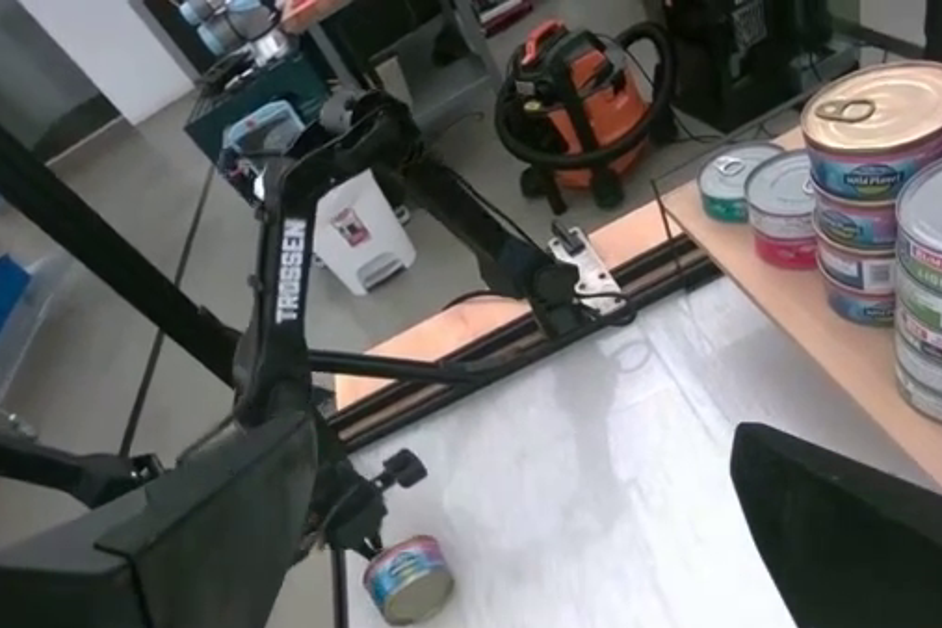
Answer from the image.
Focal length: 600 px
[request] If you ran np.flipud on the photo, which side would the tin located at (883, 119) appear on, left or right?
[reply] right
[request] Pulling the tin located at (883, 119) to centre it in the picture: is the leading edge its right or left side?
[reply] left
